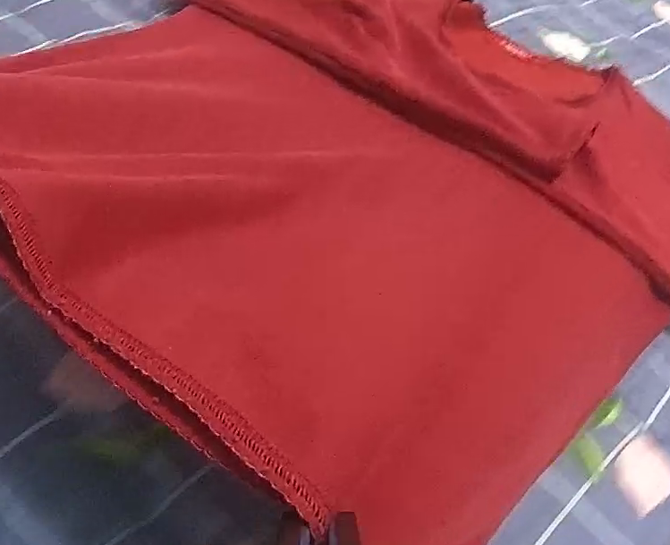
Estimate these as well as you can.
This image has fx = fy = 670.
Out of pixel 523,161 and pixel 459,304, the one further from the camera is pixel 523,161.
Seen from the camera, pixel 604,364 lies at a depth of 35 cm.
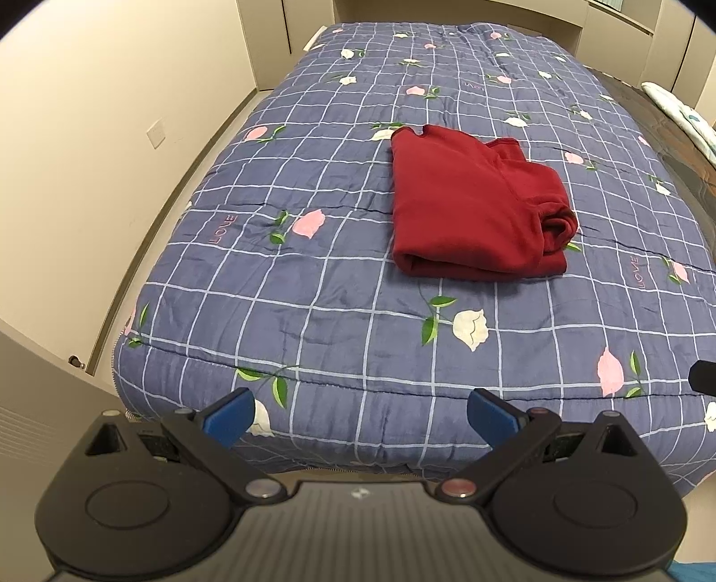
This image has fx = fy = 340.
Out of pixel 526,346 and pixel 566,101, the one further from the camera is pixel 566,101.
Seen from the camera, pixel 132,338 lies at a depth of 36 cm.
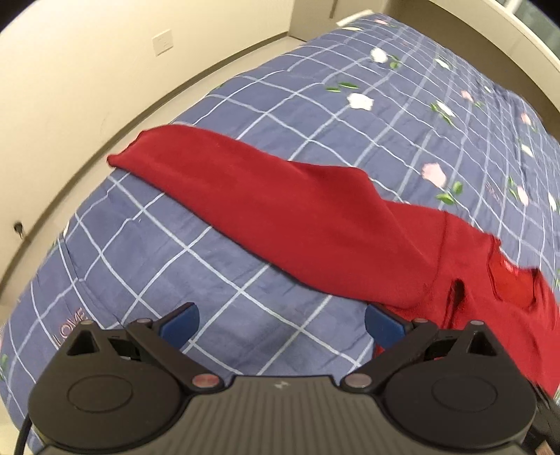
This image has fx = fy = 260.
Out of pixel 109,430 and pixel 110,94, the one further from the camera is pixel 110,94.
Seen from the camera, pixel 338,348 lies at a depth of 23 cm.
